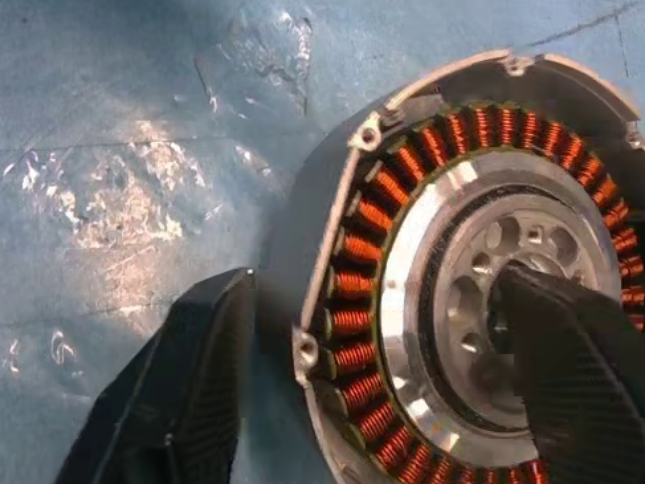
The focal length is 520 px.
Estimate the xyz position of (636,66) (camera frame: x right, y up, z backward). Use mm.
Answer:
(114, 64, -189)

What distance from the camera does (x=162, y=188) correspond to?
11.4cm

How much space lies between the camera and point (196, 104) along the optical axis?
0.122m

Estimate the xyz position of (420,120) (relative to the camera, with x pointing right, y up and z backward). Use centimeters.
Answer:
(1.9, 2.4, -10.2)

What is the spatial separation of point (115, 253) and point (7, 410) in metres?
0.034

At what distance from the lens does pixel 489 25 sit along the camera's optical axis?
0.542 feet

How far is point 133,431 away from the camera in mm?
62

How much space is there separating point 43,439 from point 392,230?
0.074 meters

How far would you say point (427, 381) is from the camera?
98mm

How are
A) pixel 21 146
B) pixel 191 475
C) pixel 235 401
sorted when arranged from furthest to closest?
pixel 21 146
pixel 235 401
pixel 191 475

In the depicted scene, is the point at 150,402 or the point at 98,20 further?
the point at 98,20

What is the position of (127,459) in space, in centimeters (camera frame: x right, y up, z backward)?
(-2.2, -2.4, -5.9)

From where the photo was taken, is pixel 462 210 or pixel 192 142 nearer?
pixel 462 210

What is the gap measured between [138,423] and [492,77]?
9.0 cm

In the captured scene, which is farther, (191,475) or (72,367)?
(72,367)

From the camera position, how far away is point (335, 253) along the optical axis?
0.095m

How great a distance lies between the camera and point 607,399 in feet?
0.223

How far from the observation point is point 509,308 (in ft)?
0.324

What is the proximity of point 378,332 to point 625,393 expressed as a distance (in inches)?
1.62

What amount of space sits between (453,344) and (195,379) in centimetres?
5.1

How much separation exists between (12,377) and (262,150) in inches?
2.75

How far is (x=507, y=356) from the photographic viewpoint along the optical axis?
0.103 m

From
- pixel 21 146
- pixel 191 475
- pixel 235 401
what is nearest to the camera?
pixel 191 475
